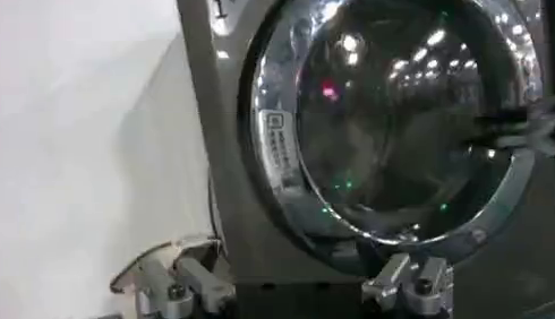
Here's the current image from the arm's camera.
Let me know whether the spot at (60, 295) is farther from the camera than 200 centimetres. No.
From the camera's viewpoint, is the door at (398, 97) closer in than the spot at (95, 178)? Yes.
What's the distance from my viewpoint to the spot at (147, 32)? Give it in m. 1.260 metres.
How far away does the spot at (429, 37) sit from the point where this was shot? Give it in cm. 67.1 centimetres.
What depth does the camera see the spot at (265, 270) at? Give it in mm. 622 millimetres.
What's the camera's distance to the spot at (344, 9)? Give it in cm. 59.9 centimetres.
